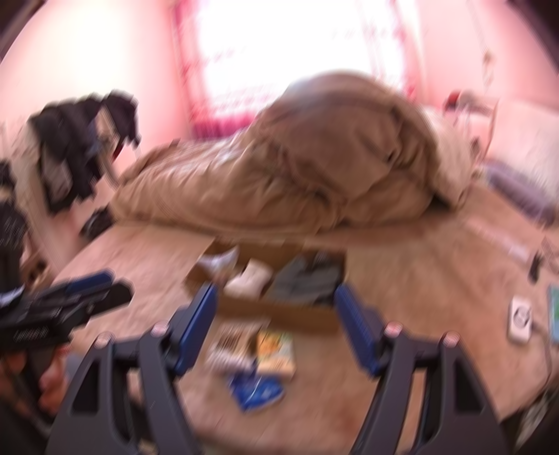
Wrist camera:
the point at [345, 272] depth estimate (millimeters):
305
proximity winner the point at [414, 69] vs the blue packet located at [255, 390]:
blue packet located at [255, 390]
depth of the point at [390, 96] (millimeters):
301
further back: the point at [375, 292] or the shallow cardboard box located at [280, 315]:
point at [375, 292]
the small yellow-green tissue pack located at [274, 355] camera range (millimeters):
236
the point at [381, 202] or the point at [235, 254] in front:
point at [235, 254]
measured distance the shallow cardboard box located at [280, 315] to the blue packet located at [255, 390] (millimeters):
112
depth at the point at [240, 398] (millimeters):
204
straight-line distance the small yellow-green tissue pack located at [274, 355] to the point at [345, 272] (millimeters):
156
